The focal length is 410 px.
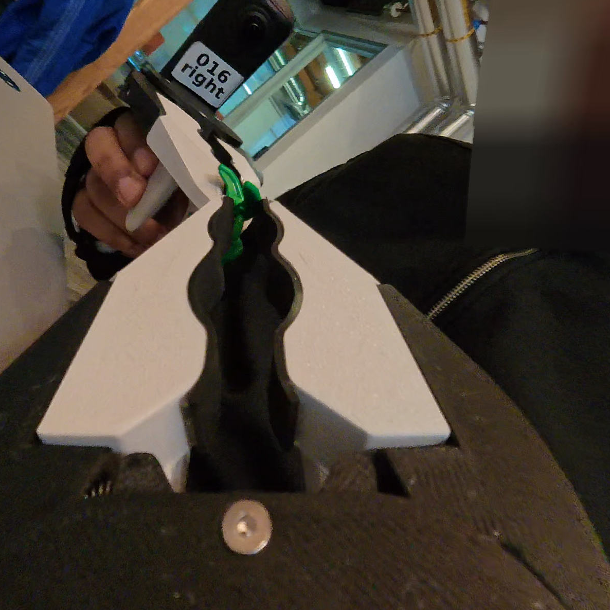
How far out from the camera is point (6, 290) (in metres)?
0.180

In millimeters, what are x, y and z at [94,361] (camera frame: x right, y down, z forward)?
(-39, 10, 74)

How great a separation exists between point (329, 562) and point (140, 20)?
2932 millimetres

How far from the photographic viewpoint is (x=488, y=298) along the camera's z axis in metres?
0.281

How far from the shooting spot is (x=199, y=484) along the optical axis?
222 mm

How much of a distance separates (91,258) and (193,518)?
25.2 centimetres

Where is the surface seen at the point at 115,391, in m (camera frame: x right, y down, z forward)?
(-0.033, 0.014, 0.070)

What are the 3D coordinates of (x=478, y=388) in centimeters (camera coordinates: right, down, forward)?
(2.9, 1.3, 7.9)

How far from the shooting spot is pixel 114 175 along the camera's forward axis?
19.4 cm

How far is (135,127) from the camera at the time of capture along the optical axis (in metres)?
0.204

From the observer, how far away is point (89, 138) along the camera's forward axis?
20.3cm

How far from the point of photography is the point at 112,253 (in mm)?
261

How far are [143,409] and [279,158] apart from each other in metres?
3.235

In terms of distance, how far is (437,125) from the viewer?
124.52 inches

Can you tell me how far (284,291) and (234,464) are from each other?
0.147m

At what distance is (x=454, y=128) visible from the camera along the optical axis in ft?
9.855
